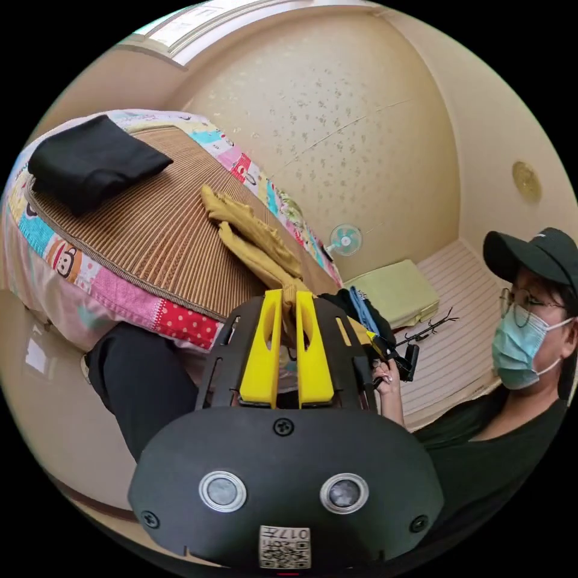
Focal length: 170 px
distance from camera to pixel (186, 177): 0.4 metres.
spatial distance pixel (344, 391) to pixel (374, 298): 2.4 metres.
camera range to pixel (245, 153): 1.1 metres.
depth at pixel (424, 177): 1.3 metres.
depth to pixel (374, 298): 2.2 metres.
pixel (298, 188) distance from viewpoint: 1.4 metres.
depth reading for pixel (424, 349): 2.0 metres.
